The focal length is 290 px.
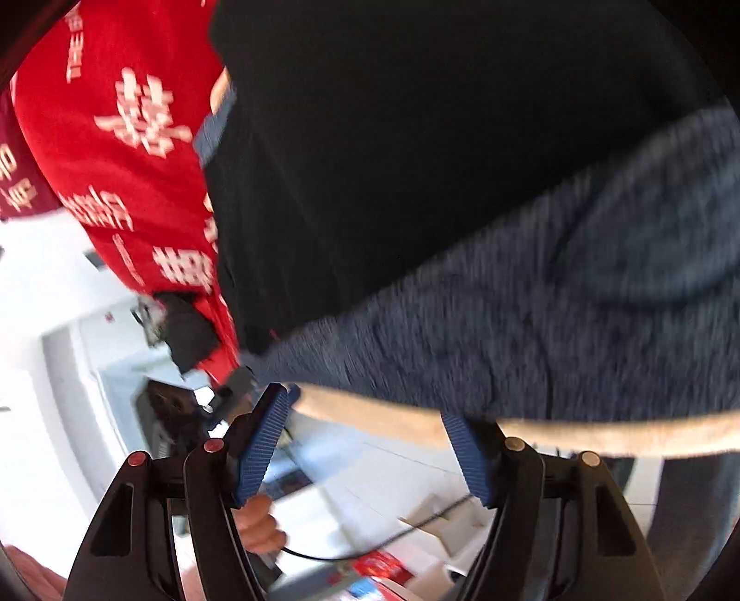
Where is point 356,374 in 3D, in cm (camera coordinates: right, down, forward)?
(-0.3, 2.5, 11.9)

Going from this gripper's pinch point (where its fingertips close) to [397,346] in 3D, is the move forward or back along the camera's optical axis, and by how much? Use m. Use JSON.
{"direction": "back", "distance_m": 0.039}

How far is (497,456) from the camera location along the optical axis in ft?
0.217

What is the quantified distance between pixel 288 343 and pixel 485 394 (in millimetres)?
130

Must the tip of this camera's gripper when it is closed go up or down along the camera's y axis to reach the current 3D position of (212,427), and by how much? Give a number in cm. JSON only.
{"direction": "down", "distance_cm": 4.0}

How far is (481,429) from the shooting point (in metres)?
0.079

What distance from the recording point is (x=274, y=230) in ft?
0.502

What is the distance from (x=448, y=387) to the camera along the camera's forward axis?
0.082 m

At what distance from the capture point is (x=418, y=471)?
42.64 inches

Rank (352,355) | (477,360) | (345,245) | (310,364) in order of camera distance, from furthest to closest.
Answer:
(310,364), (352,355), (345,245), (477,360)

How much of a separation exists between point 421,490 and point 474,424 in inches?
50.59

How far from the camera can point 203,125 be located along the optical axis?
0.286 metres

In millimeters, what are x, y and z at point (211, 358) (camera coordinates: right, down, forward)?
(-799, 229, 1329)

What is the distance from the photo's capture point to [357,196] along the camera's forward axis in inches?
3.17

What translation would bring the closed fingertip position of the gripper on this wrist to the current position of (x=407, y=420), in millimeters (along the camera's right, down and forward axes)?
(28, 35, 54)

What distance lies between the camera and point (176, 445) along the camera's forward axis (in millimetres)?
140

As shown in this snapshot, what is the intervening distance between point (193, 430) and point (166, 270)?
117.2 centimetres

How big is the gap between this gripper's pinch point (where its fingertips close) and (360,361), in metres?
0.026

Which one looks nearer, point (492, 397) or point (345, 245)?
point (492, 397)

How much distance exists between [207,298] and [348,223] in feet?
4.314

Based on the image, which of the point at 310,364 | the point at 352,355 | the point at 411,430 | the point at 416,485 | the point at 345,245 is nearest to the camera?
the point at 345,245

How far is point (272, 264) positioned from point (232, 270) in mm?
110

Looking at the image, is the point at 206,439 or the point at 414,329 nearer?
the point at 414,329

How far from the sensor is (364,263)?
0.090 meters

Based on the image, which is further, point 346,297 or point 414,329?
point 346,297

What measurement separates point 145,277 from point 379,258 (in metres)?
1.414

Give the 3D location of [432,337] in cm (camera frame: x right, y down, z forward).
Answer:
(1.9, 0.6, 7.8)
